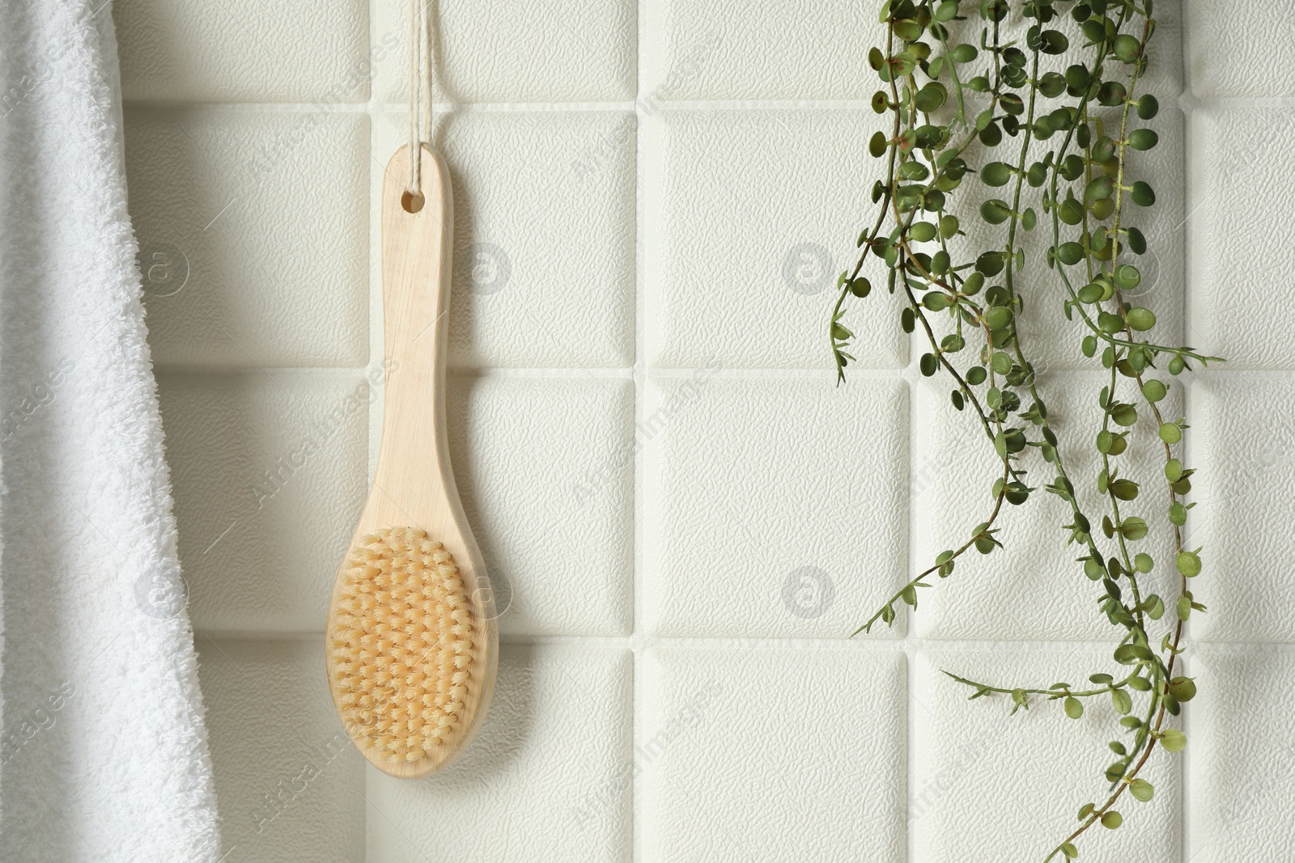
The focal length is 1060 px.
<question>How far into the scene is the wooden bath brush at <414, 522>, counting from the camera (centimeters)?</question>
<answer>40.4 centimeters.</answer>
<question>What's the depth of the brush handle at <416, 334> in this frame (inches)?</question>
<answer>15.8 inches.</answer>
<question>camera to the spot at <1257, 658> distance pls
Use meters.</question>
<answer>0.404 meters.</answer>
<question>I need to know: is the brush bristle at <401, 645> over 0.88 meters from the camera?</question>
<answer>No.</answer>
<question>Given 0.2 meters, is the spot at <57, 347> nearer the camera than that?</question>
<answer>No.</answer>
